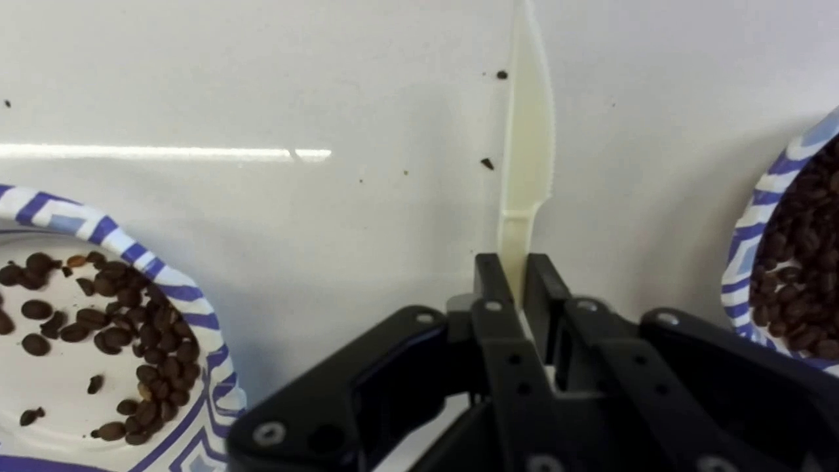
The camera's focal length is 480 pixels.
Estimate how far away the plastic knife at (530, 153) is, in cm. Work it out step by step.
Physical size ~ 1.7 cm
Edges: (504, 151), (555, 155)
Size in the image = sqrt((555 - 504)**2 + (155 - 151)**2) = 51 px
Distance from the camera = focal length * physical size / size in the image = 480 * 1.7 / 51 = 16.0 cm
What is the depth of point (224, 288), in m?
0.200
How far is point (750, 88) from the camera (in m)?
0.195
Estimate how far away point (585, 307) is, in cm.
12.6
